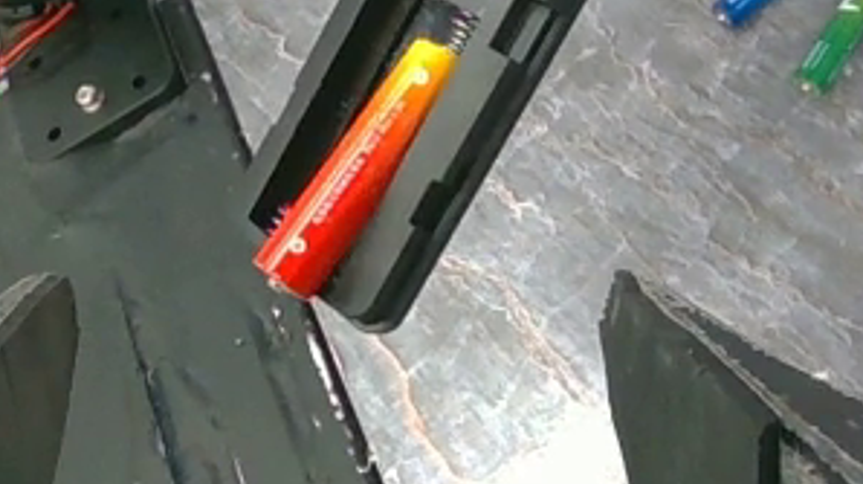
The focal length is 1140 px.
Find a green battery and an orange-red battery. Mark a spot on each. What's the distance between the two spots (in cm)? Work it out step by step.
Green battery: pixel (835, 44), depth ≈ 33.5 cm
Orange-red battery: pixel (340, 201), depth ≈ 16.5 cm
Difference across the image ≈ 15.1 cm
Depth difference = 33.5 - 16.5 = 17.0 cm
Straight-line distance = √(difference across the image² + depth difference²) = √(15.1² + 17.0²) = 22.7 cm
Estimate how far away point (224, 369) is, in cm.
37.8
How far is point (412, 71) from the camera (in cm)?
16.9
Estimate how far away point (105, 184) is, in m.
0.43
